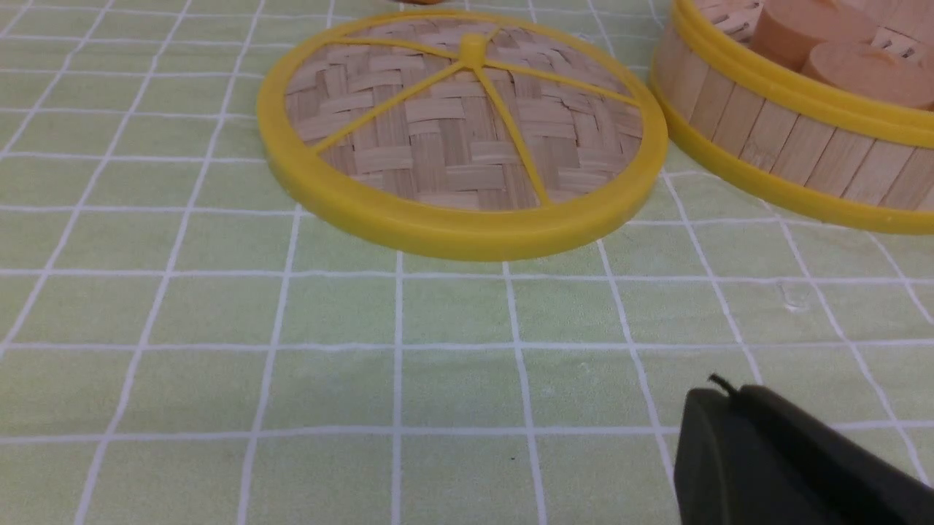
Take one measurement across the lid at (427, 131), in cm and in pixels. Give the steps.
Physical span: about 20.9 cm
Opposite edges: (258, 111), (664, 160)
Span in the image = sqrt((664 - 258)^2 + (160 - 111)^2) = 409 px
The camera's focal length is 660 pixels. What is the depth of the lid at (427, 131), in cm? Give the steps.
Depth = focal length * physical span / span in the image = 660 * 20.9 / 409 = 33.7 cm
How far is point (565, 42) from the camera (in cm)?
40.5
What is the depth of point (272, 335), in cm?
25.7
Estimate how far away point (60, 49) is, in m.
0.383
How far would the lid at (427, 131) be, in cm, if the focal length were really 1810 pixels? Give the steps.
Depth = focal length * physical span / span in the image = 1810 * 20.9 / 409 = 92.5 cm
